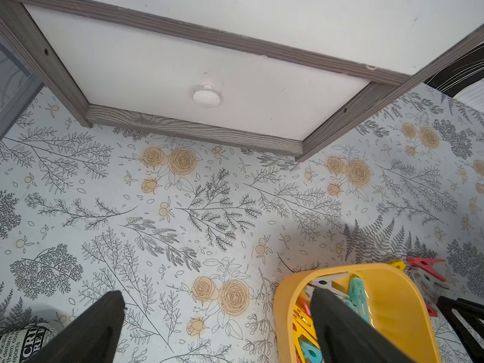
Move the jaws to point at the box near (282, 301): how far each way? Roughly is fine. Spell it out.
right seventy-eight millimetres, down one hundred thirty-two millimetres
